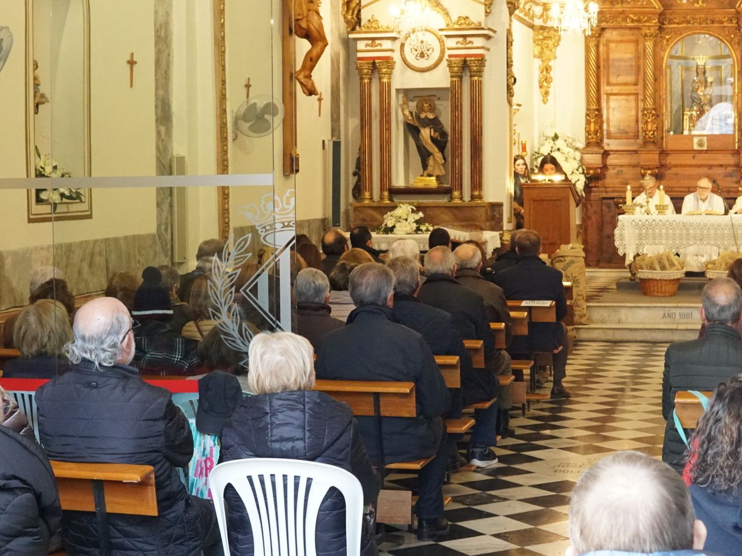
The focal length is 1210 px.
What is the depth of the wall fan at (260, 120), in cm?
551.6
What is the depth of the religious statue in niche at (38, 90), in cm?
686.3
